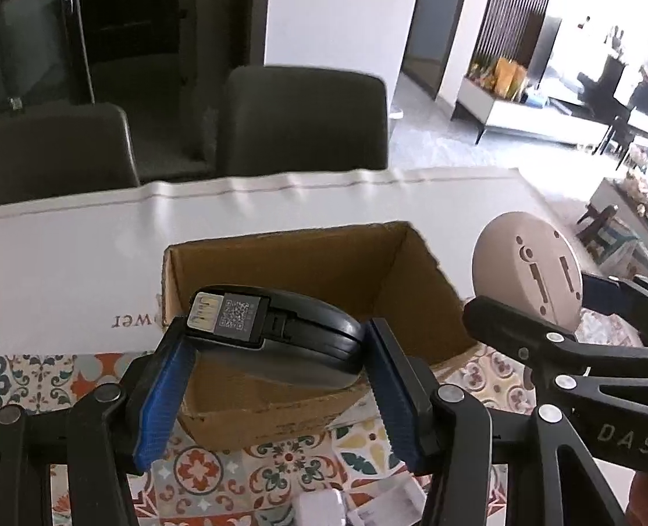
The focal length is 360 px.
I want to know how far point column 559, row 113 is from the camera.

237.0 cm

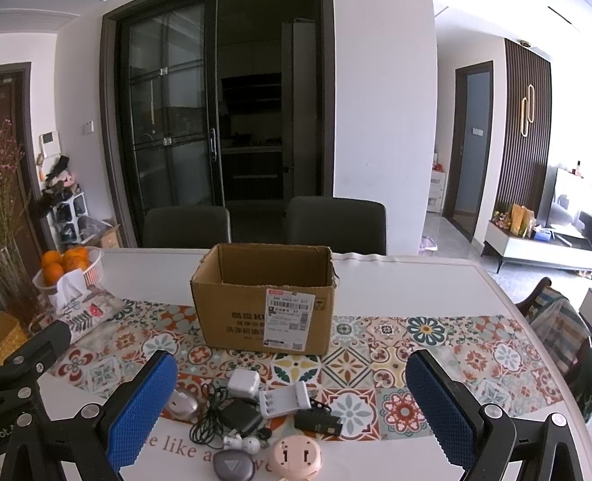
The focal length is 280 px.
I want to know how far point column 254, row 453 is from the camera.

28.6 cm

